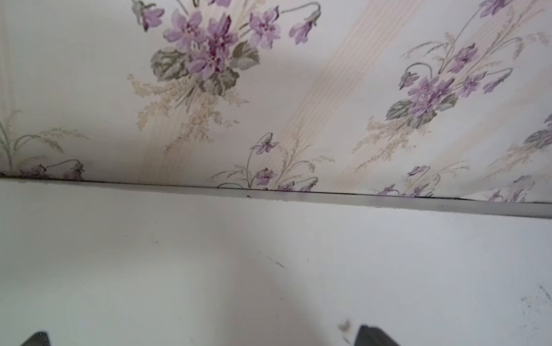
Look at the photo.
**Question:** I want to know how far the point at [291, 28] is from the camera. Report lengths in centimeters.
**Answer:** 21 centimeters

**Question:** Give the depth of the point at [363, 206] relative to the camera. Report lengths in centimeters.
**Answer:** 38 centimeters

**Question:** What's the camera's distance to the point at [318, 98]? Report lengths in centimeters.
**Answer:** 27 centimeters

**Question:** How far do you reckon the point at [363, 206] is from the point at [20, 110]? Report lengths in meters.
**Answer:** 0.33 meters

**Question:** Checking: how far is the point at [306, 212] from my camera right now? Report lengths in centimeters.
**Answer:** 33 centimeters

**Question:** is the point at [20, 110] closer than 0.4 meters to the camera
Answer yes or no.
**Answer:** yes

